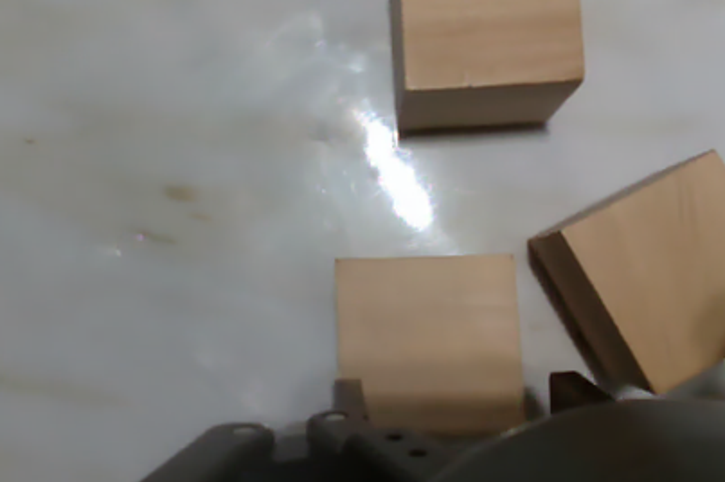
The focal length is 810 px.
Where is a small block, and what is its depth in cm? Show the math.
Location: (668, 277)
Edges: (620, 192), (715, 363)
Apparent size = √((715 − 620)² + (363 − 192)²) = 196 px
Actual size ≈ 5.1 cm
Depth = focal length × actual size / apparent size = 810 × 5.1 / 196 = 21.1 cm
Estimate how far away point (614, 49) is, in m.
0.277
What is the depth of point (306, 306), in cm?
27.2
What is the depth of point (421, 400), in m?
0.219
